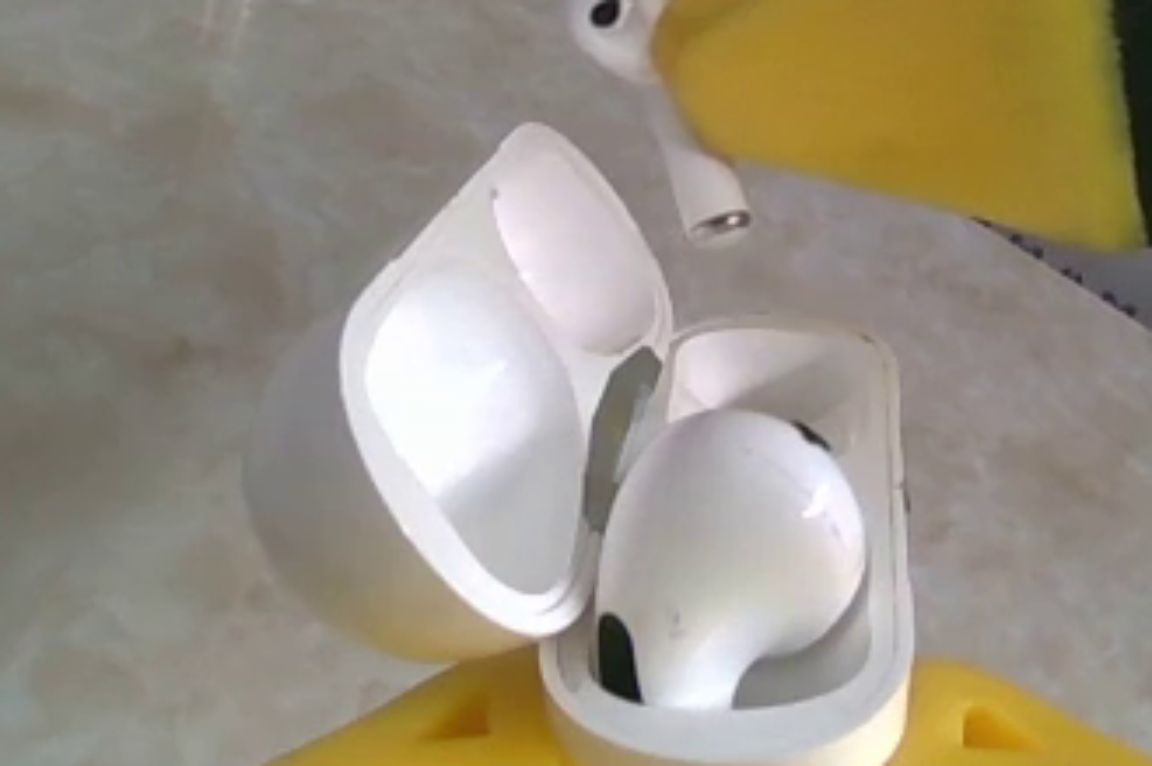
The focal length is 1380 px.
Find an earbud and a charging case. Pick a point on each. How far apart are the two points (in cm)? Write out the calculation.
Earbud: pixel (733, 526), depth: about 7.6 cm
Charging case: pixel (432, 421), depth: about 8.1 cm
Offset in the image plane: about 1.8 cm
Depth offset = 8.1 - 7.6 = 0.5 cm
Total distance = sqrt(offset in the image plane^2 + depth offset^2) = sqrt(1.8^2 + 0.5^2) = 1.9 cm
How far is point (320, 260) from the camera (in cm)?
47.0
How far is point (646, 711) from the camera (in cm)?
7.4
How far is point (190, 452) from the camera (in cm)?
38.2
